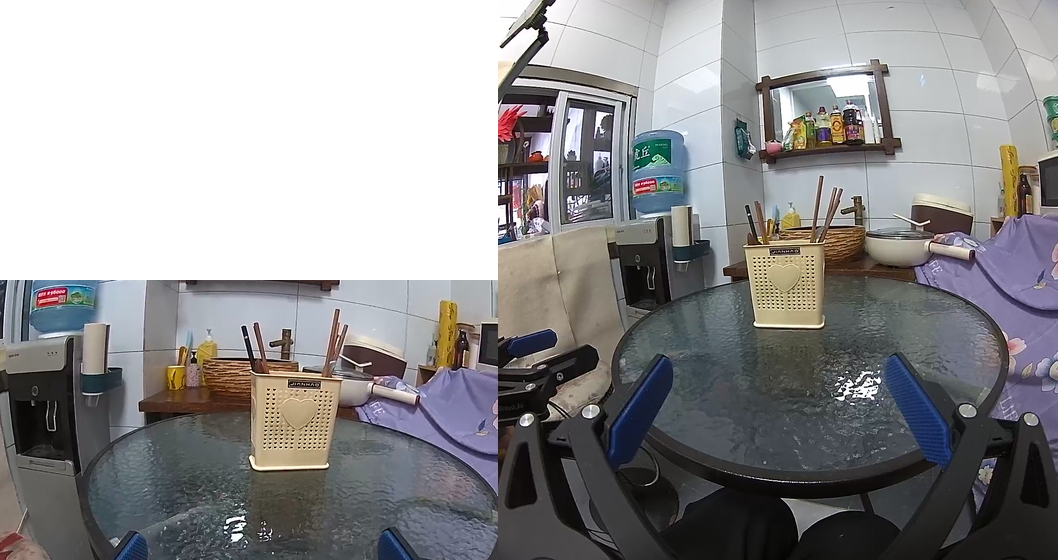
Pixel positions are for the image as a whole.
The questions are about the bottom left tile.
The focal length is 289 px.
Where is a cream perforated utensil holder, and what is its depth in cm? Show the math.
Position in the image: (292, 422)
Opposite edges: (294, 469), (296, 372)
Size in the image = sqrt((296 - 294)^2 + (469 - 372)^2) = 97 px
True size ≈ 15.9 cm
Distance = focal length * true size / size in the image = 289 * 15.9 / 97 = 47.4 cm
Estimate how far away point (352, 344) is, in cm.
117.0
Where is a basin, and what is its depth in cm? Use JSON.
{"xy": [231, 377], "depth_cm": 99.2}
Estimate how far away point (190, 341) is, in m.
1.299
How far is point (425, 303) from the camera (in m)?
1.256
